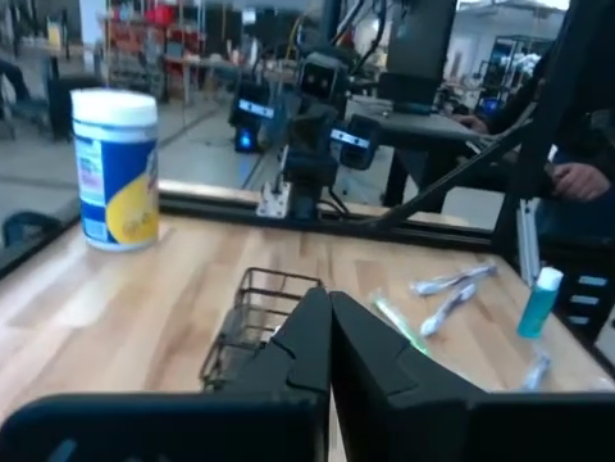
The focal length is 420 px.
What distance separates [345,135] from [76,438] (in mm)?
511

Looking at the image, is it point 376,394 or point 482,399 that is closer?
point 482,399

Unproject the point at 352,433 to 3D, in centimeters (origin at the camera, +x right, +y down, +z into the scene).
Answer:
(0.8, 3.8, 7.8)

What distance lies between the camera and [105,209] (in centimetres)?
48.9

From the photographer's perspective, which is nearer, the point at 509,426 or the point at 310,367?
the point at 509,426

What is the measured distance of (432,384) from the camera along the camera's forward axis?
0.199ft

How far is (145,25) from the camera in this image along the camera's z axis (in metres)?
3.795

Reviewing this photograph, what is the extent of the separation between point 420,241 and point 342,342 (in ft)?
1.950

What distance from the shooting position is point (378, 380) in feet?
0.209

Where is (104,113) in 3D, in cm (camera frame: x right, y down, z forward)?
(-21.9, -12.6, 43.8)

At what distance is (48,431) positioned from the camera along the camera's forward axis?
34mm

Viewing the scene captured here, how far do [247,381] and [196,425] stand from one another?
0.087ft

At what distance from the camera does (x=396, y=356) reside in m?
0.070

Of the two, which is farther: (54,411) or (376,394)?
(376,394)

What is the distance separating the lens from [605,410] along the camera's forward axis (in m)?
0.036

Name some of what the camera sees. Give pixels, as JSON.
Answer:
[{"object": "caddy", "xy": [259, 320]}]

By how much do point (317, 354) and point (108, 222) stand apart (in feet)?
1.614

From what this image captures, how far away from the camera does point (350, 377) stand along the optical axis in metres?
0.079
